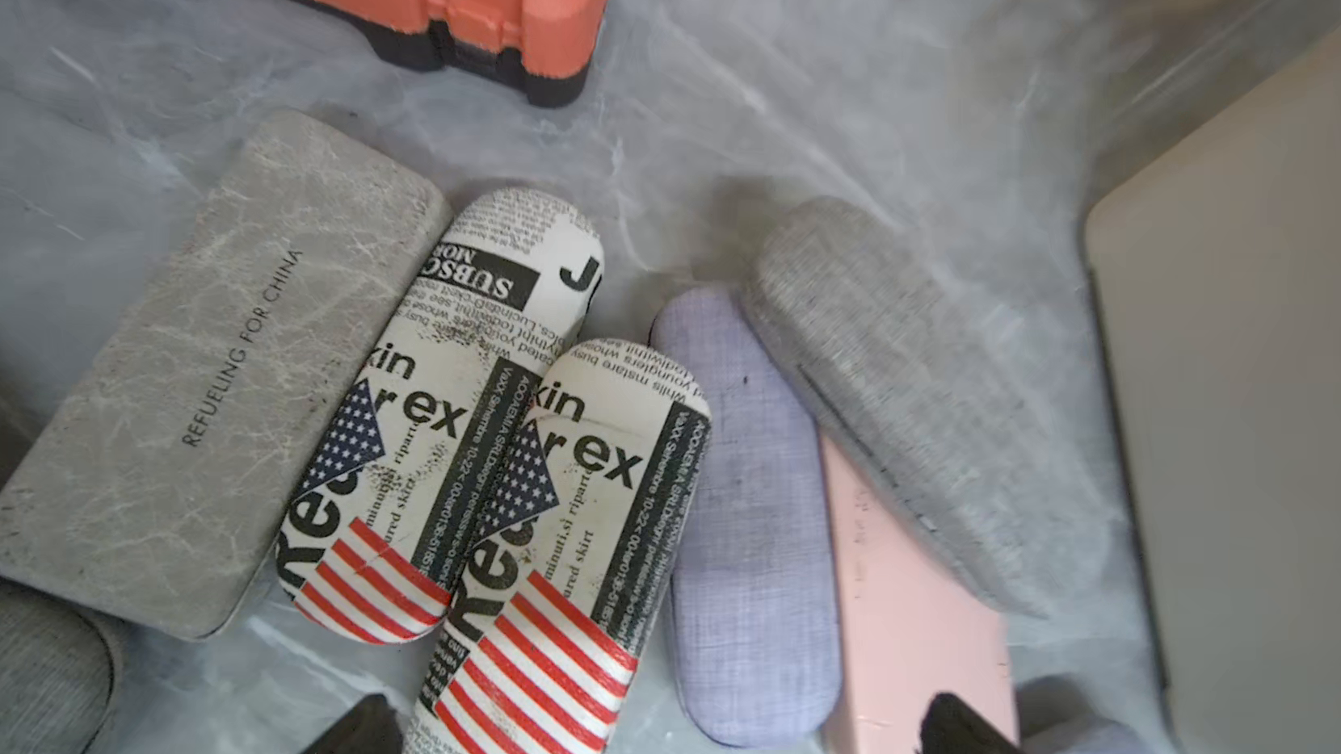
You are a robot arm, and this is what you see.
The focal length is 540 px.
- Which has more distance from the camera: the flag-print case at x=399, y=479 or the pink case at x=922, y=637? Use a full sentence.
- Between the flag-print case at x=399, y=479 and the pink case at x=922, y=637, the one that lies farther from the camera is the pink case.
- 10 cm wide hole, the flag-print case at x=399, y=479 pass or not
(Y/N)
- Y
- Straight-line distance, the pink case at x=922, y=637 to the flag-print case at x=399, y=479 in cm? Use a full sentence.
- The vector from the pink case at x=922, y=637 to the flag-print case at x=399, y=479 has a length of 19.1 cm.
- Length of the flag-print case at x=399, y=479 in cm? Use a full sentence.
- Lengthwise, the flag-print case at x=399, y=479 comes in at around 15.5 cm.
